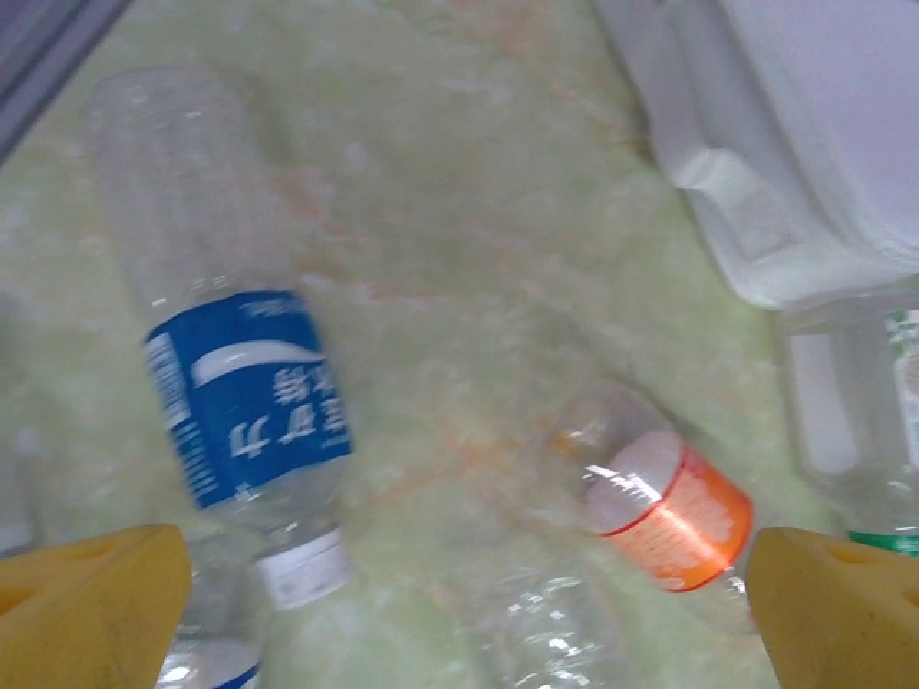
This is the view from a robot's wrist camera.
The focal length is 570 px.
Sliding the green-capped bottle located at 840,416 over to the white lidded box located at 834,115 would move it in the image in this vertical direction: up.
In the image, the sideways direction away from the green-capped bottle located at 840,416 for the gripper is left.
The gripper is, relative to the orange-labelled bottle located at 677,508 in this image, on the left.
